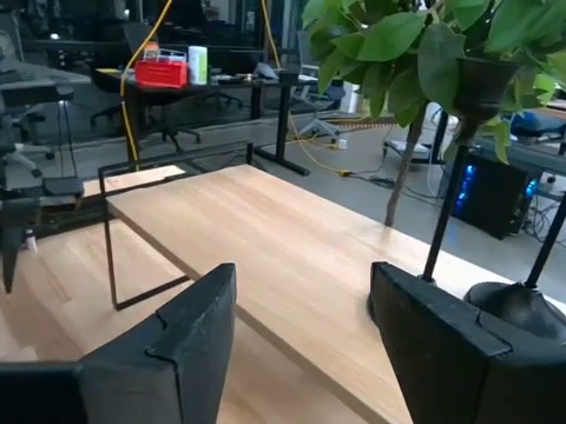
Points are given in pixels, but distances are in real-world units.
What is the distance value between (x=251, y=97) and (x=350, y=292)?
14.597 ft

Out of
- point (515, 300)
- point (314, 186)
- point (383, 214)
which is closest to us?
point (515, 300)

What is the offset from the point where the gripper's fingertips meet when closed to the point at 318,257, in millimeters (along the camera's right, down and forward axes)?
(23, 20, 218)

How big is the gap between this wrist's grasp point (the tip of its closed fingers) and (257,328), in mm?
159

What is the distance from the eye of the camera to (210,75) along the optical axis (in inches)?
100.82

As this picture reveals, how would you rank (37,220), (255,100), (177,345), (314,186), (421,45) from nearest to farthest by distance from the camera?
(177,345)
(421,45)
(37,220)
(314,186)
(255,100)

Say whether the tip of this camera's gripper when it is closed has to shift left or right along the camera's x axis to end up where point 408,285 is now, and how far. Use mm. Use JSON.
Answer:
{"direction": "right", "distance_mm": 21}

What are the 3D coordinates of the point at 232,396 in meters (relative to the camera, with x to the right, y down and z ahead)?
(-0.048, 0.177, 0.364)

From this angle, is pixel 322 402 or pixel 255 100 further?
pixel 255 100

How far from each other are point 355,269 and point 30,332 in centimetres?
35.7

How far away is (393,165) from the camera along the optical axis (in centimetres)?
379.3

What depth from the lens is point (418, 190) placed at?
327.1cm

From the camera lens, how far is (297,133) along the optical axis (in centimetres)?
401.3

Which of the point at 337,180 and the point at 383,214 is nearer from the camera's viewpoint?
the point at 383,214

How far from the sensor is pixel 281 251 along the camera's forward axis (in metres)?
0.33

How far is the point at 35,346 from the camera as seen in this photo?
0.39 metres

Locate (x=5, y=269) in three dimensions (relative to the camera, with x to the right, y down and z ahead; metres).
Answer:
(-0.244, 0.050, 0.327)

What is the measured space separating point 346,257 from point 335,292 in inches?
2.09

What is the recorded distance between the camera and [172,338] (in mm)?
63

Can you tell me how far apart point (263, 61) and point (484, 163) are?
1.79 metres

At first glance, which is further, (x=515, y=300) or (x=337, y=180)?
(x=337, y=180)

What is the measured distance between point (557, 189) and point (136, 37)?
3270mm

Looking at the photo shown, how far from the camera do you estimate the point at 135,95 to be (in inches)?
95.86

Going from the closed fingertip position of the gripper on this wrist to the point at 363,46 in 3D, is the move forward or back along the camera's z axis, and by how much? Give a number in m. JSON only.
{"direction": "forward", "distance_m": 0.128}

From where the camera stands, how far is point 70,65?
11.230ft

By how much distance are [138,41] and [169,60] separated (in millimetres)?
902

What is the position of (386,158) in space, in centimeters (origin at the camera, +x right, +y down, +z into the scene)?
(106.3, -55.4, 397.1)
